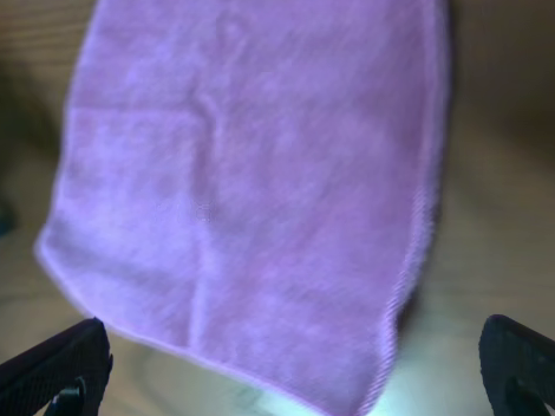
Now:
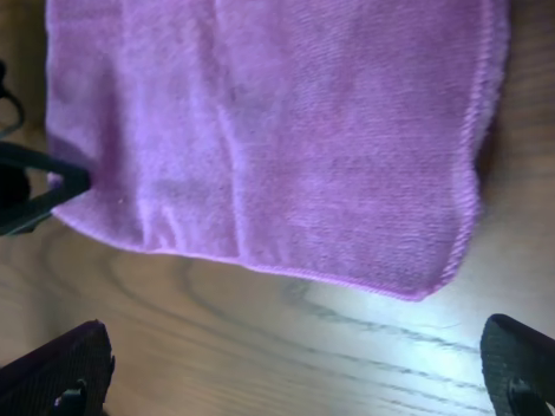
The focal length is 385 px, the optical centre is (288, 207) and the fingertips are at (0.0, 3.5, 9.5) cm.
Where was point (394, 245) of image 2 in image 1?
[330, 367]
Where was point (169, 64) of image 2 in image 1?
[162, 165]
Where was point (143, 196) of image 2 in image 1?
[107, 271]
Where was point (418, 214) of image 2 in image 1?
[351, 346]
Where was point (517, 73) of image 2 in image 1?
[439, 258]
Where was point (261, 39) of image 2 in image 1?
[250, 172]
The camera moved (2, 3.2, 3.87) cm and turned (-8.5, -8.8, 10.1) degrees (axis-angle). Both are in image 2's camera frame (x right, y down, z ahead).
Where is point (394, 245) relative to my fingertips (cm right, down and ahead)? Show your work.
Match in image 1: (330, 367)
Lens distortion: small
Without the rotation = (330, 367) rotated by (8.5, 8.8, -10.1) degrees = (410, 293)
Disparity in y = 293 - 245 = 48 px
Pixels from centre = 293 - 207 = 86 px
Depth = (focal length * move down - pixels from centre * move ahead) / disparity = (385 * 3.2 - 86 * 3.87) / 48 = (1232 - 332.82) / 48 = 899.18 / 48 = 18.7 cm
Right of the camera = (x - centre x) * depth / focal length = (394 - 288) * 18.7 / 385 = 5.1 cm
Down from the camera = (y - centre y) * depth / focal length = (245 - 207) * 18.7 / 385 = 1.8 cm
Offset = (right, down, depth) - fingertips = (5.1, 1.8, 18.7) - (0.0, 3.5, 9.5) = (5.1, -1.7, 9.2) cm
Between the fingers? no
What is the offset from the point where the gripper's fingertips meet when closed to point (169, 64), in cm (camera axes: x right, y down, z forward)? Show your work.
Match in image 1: (162, 165)
Lens distortion: small
Without the rotation = (162, 165) rotated by (8.5, 8.8, -10.1) degrees = (212, 126)
Disparity in y = 126 - 64 = 62 px
Pixels from centre = 126 - 207 = -81 px
Depth = (focal length * move down - pixels from centre * move ahead) / disparity = (385 * 3.2 - (-81) * 3.87) / 62 = (1232 - (-313.47)) / 62 = 1545.47 / 62 = 24.9 cm
Right of the camera = (x - centre x) * depth / focal length = (169 - 288) * 24.9 / 385 = -7.7 cm
Down from the camera = (y - centre y) * depth / focal length = (64 - 207) * 24.9 / 385 = -9.2 cm
Offset = (right, down, depth) - fingertips = (-7.7, -9.2, 24.9) - (0.0, 3.5, 9.5) = (-7.7, -12.7, 15.4) cm
Between the fingers? no
